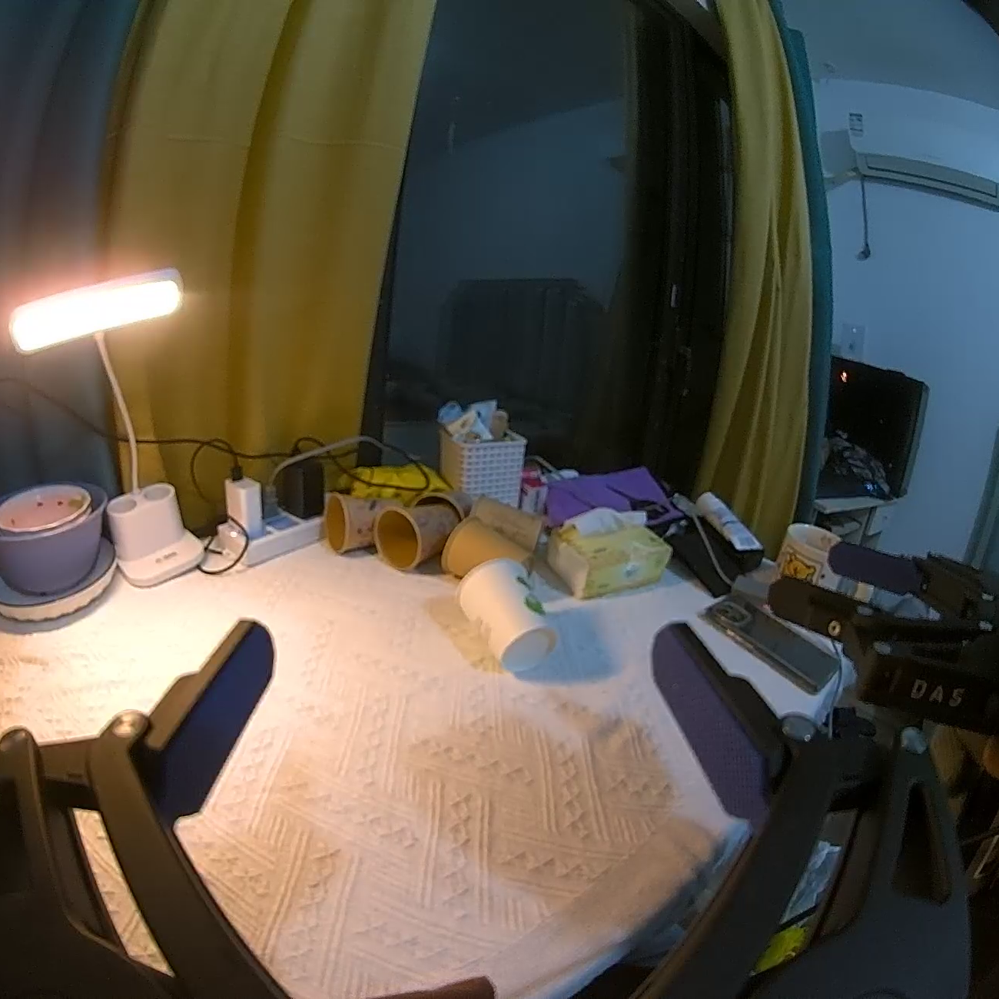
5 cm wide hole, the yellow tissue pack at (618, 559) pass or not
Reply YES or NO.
NO.
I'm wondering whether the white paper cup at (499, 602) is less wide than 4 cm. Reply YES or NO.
NO.
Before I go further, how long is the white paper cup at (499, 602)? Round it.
Approx. 10 cm.
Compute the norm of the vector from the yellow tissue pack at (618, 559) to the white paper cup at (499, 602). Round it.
Approx. 18 cm.
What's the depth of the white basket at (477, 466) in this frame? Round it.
Approx. 64 cm.
